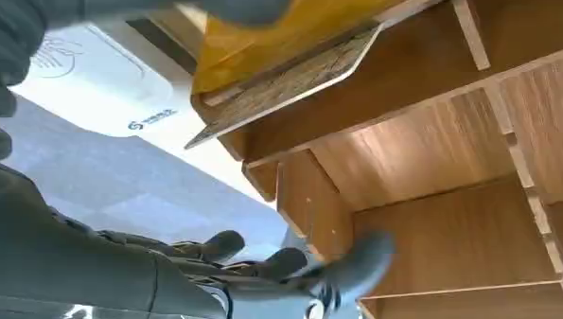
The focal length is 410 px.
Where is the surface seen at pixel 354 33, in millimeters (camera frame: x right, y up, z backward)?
(24, 41, -132)

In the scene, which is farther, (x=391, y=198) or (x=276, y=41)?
(x=391, y=198)

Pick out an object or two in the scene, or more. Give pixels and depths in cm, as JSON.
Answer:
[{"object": "white card sensor", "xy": [89, 78], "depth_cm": 22.2}]

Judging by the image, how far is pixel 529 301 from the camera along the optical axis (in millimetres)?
204

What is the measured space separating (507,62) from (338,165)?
4.88 inches

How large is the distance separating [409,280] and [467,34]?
0.472ft

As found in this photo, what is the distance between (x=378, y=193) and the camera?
0.247 meters

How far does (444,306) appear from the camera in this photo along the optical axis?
231 millimetres

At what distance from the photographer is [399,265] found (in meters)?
0.229

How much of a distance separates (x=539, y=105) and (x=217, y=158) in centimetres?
22.1

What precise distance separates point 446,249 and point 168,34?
190mm

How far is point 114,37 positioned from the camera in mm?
199

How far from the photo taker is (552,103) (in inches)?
7.06

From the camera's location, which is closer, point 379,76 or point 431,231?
point 379,76

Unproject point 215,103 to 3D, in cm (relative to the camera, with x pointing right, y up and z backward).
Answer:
(-2.7, 2.3, -16.8)

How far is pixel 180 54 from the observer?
230mm

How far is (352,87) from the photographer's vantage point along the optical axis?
0.166 m
